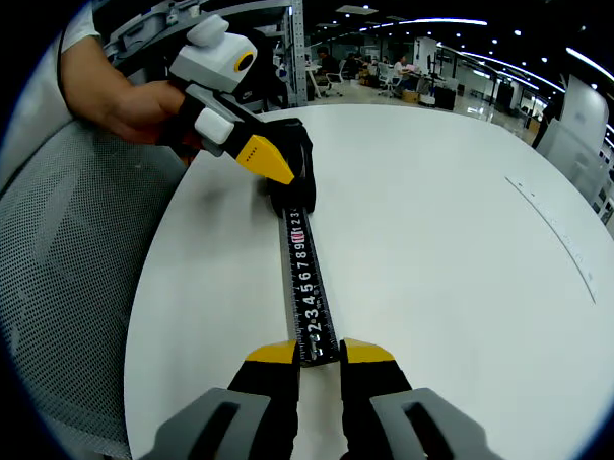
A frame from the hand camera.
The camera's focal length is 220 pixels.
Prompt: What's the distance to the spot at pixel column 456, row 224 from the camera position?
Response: 7.8 in

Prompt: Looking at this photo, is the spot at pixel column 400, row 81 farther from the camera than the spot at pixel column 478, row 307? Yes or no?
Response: yes

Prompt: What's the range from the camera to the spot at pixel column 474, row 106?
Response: 131.6 in

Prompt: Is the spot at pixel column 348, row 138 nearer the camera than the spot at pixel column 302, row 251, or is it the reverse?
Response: the spot at pixel column 302, row 251

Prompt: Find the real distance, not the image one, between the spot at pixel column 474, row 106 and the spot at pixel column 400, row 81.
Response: 78.5 in

